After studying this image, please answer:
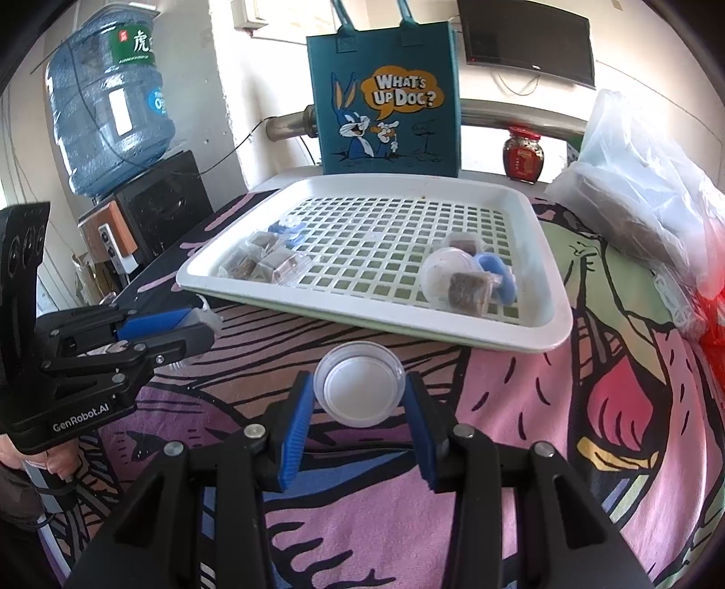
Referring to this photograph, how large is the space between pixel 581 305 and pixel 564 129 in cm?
43.2

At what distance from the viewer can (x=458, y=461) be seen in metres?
0.069

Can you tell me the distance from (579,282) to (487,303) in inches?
5.29

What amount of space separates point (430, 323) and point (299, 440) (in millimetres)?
86

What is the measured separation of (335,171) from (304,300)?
40.4cm

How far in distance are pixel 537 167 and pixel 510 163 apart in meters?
0.053

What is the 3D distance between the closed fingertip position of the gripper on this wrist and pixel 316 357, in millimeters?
57

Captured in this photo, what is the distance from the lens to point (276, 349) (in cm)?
18.7

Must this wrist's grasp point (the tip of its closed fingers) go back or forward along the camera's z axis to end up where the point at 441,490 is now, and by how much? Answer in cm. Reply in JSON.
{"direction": "back", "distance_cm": 6.4}

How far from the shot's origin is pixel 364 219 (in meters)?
0.295

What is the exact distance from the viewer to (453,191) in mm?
306

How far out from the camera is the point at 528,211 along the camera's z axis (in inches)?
9.14

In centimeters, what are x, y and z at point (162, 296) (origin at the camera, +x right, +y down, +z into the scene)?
(-22.2, -1.1, 25.8)

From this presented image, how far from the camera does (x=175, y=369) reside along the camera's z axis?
179 millimetres

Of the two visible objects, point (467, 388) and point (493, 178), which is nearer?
point (467, 388)

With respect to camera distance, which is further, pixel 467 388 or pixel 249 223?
pixel 249 223

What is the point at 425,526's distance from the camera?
0.094 metres

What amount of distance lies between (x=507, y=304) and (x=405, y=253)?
3.89 inches

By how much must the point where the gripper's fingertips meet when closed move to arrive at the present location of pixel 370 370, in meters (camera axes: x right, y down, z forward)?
(0.004, -0.006, 0.000)

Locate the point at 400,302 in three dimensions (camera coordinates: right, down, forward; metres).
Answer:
(0.028, -0.002, 0.189)

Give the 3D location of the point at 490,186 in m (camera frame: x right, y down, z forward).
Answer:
(0.158, -0.144, 0.287)

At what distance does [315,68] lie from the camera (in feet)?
1.142

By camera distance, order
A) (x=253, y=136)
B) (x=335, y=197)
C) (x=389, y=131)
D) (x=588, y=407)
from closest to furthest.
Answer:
1. (x=588, y=407)
2. (x=335, y=197)
3. (x=389, y=131)
4. (x=253, y=136)

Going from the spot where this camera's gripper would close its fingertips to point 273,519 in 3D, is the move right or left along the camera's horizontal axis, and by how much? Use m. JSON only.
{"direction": "left", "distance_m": 0.043}

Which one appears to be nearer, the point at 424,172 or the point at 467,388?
the point at 467,388

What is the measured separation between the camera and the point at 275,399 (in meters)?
0.157

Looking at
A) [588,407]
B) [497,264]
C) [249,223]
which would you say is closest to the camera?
[588,407]
